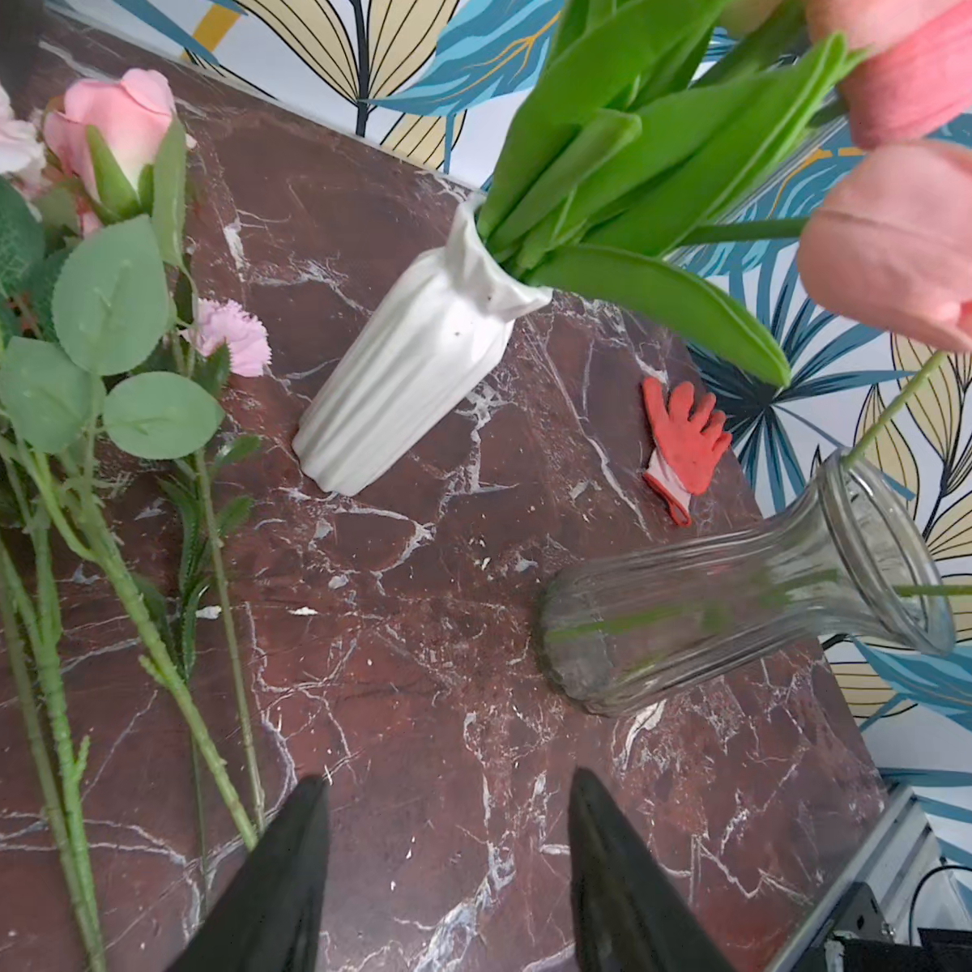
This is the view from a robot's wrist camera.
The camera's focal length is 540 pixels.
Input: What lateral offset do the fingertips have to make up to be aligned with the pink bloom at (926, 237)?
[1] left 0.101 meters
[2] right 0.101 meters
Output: 2
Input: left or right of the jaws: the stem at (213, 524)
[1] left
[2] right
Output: 1
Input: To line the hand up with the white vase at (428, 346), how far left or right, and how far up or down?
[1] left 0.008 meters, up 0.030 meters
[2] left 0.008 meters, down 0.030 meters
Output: 1
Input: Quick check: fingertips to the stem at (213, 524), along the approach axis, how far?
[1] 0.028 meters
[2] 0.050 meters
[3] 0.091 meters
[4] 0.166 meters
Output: 4
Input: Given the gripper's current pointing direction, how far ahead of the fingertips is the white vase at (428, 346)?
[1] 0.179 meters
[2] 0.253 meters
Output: 1
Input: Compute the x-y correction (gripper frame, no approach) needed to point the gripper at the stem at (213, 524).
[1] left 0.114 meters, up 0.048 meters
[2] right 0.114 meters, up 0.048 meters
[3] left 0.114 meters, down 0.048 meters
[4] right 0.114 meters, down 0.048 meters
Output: 3
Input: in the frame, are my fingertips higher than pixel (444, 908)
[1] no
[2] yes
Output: 2
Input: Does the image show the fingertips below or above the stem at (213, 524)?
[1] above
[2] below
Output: 2
